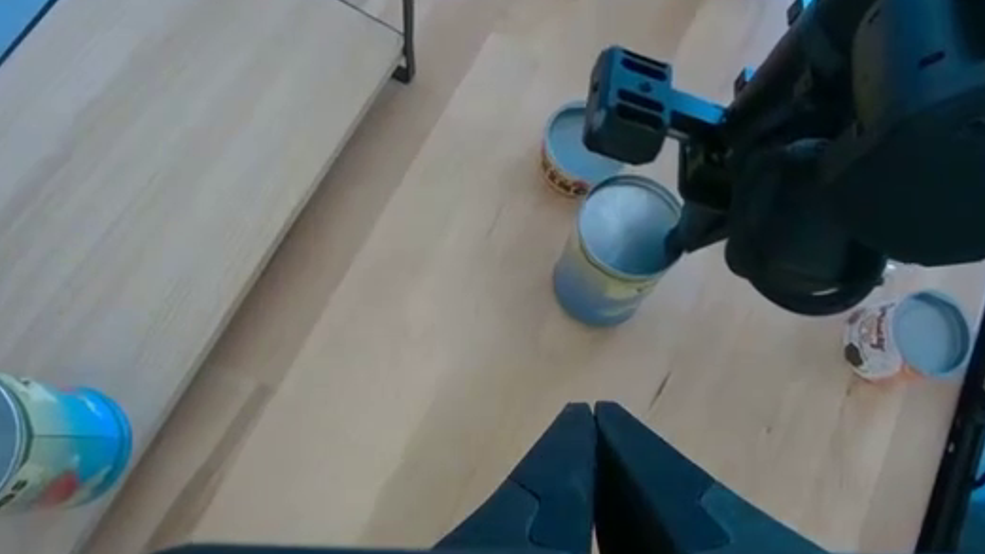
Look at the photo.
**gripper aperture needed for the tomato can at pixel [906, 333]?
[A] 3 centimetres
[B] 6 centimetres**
B

